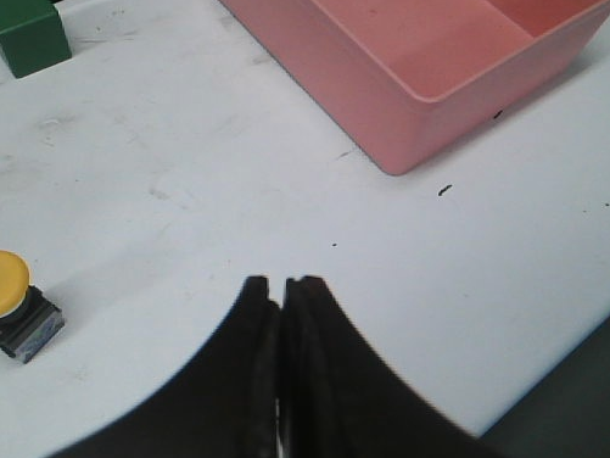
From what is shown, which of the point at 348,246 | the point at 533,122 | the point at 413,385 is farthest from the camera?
the point at 533,122

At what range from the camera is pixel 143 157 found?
1.469ft

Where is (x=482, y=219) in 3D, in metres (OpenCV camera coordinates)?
(0.133, -0.007, 0.452)

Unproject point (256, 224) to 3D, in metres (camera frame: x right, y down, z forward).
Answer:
(-0.035, -0.003, 0.431)

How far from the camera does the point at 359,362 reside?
90 mm

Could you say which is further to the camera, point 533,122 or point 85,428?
point 533,122

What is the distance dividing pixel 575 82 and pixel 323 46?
250mm

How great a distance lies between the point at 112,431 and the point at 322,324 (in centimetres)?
4.4

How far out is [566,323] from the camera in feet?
1.375

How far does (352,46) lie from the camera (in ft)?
1.299

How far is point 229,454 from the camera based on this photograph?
0.063 m

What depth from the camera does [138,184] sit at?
43.7 centimetres

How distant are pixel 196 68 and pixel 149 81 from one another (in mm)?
41

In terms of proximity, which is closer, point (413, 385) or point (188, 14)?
point (413, 385)

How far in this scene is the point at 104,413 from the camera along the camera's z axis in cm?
36.0

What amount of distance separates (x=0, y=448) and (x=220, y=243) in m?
0.177

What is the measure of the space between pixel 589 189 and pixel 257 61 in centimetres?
28.8

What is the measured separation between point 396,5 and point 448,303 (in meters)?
0.295

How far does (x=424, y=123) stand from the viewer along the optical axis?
0.393 meters

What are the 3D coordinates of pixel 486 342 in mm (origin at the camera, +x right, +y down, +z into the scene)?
(120, 75, 407)

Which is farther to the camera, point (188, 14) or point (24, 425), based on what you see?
point (188, 14)

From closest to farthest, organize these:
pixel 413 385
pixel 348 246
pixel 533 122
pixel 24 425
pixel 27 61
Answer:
1. pixel 24 425
2. pixel 413 385
3. pixel 348 246
4. pixel 27 61
5. pixel 533 122

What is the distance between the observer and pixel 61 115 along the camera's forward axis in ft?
1.503
